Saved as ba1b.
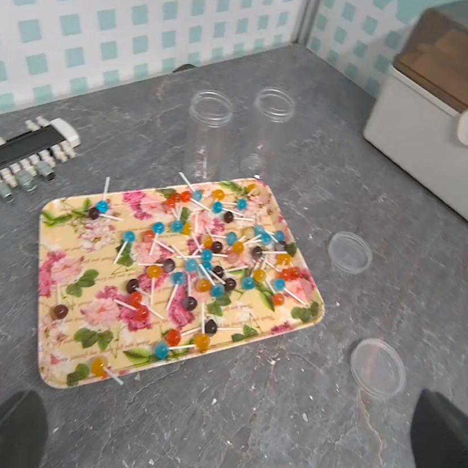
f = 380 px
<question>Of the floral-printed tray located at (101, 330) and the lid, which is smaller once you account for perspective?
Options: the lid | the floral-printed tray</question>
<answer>the lid</answer>
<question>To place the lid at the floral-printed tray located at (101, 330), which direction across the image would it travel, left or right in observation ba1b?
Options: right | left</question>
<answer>left</answer>
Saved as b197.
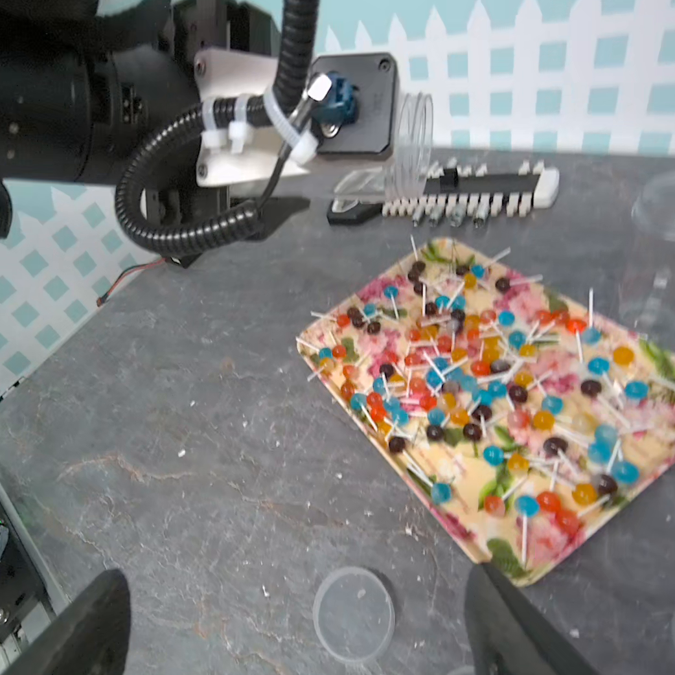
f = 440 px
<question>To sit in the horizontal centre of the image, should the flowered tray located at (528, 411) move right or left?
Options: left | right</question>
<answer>left</answer>
